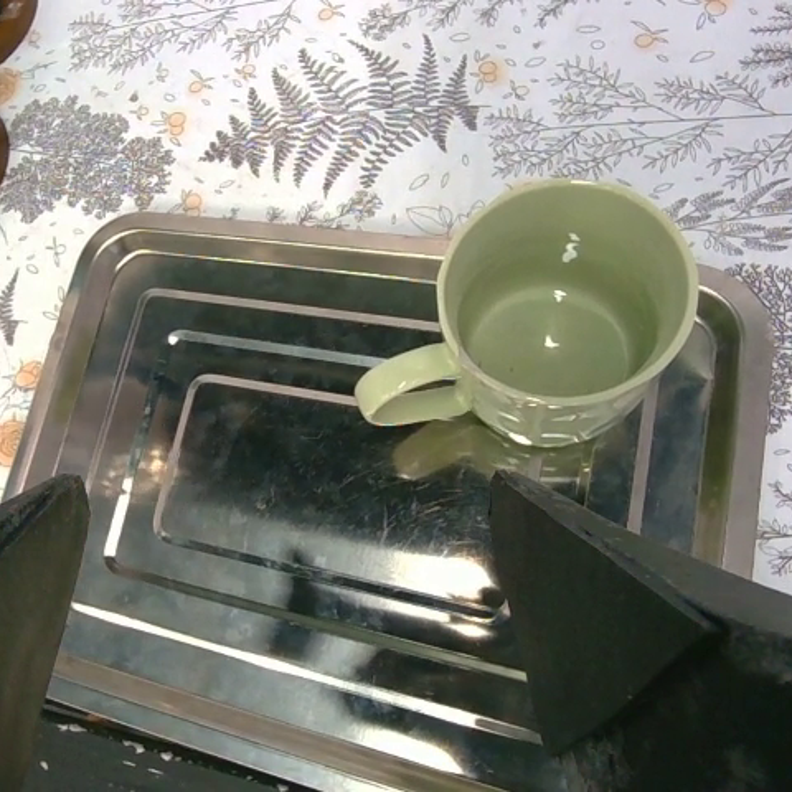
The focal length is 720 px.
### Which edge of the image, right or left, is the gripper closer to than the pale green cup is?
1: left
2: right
1

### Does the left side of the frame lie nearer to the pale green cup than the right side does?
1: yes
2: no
2

